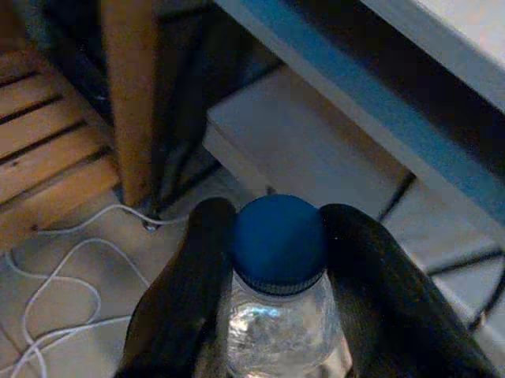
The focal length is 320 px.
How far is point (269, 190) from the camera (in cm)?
45.1
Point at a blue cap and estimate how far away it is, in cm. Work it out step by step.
Position in the image: (278, 240)
Edge pixels: (279, 194), (279, 295)
Size in the image = 295 - 194 = 101 px
Actual size ~ 2.8 cm
Depth = focal length * actual size / size in the image = 320 * 2.8 / 101 = 8.9 cm
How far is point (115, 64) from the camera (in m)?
0.36
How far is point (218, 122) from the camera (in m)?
0.47
